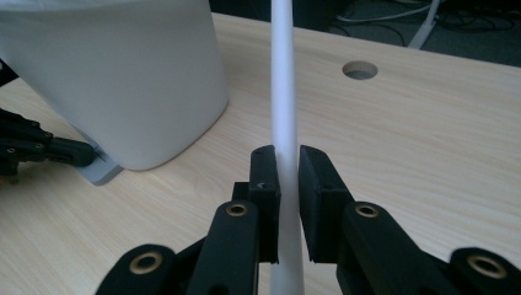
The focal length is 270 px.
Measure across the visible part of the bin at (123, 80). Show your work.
Actual span ≈ 19.3 cm
Edge pixels: (37, 92), (227, 92)
Span in pixels = 227 − 37 = 190 px
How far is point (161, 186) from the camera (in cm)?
29.3
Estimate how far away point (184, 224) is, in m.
0.259
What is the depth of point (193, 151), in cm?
32.0
